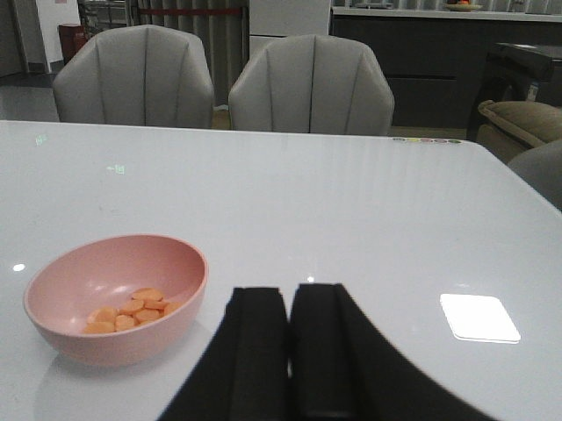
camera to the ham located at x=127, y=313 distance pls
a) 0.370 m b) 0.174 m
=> a)
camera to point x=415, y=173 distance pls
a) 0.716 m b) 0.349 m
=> a)
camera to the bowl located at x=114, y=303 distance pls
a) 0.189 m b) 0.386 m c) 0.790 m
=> b)
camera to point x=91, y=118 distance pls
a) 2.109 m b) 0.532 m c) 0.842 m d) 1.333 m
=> d)
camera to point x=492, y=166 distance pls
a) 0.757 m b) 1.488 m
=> a)
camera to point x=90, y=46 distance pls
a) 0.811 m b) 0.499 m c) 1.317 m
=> c)
